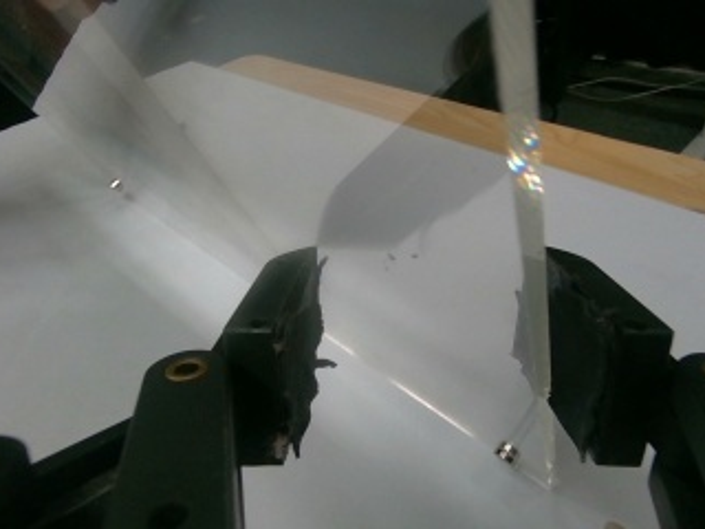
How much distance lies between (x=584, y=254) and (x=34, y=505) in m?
0.244

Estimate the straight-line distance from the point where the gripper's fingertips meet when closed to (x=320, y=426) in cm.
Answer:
10.3

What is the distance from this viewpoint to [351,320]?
23.2 cm

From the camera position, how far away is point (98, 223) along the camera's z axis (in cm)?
33.0

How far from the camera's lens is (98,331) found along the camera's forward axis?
0.251 metres

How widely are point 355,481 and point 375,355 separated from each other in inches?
2.23

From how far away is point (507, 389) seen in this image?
0.192m

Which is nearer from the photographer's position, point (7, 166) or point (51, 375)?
point (51, 375)

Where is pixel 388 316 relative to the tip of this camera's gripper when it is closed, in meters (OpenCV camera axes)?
(0.003, 0.018, 0.118)

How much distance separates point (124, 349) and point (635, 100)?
6.475ft

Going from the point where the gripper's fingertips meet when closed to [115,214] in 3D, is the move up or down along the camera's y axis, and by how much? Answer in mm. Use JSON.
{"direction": "up", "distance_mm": 40}

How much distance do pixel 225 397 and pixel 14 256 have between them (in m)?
0.319

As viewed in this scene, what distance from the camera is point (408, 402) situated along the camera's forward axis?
19.4 cm

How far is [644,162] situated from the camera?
0.329 meters

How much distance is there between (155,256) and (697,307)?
0.287 meters

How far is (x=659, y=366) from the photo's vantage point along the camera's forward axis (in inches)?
2.70

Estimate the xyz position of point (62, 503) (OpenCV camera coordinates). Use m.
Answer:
(-0.037, 0.031, 0.063)

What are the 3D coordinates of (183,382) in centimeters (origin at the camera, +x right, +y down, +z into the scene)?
(-2.4, 1.7, 6.8)

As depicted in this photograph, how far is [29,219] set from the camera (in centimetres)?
34.6

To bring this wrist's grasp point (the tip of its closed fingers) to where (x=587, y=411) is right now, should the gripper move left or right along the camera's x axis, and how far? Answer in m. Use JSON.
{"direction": "right", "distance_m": 0.024}

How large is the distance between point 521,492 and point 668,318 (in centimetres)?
10.8

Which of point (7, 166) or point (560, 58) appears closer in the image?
point (7, 166)

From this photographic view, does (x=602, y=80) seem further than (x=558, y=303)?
Yes

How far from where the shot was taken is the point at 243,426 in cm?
7.9

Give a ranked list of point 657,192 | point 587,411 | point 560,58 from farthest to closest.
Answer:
point 560,58, point 657,192, point 587,411

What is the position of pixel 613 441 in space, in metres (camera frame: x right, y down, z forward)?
(0.041, 0.028, 0.073)

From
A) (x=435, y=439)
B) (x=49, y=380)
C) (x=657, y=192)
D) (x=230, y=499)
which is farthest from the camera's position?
(x=657, y=192)
